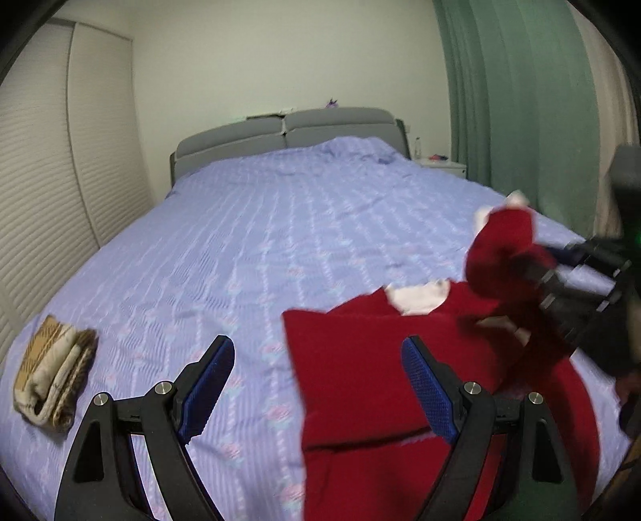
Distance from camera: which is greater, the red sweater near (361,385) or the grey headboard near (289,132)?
The grey headboard.
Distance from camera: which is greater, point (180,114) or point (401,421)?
Point (180,114).
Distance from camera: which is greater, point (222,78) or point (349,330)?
Point (222,78).
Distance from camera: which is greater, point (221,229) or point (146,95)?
Point (146,95).
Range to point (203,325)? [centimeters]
29.7 centimetres.
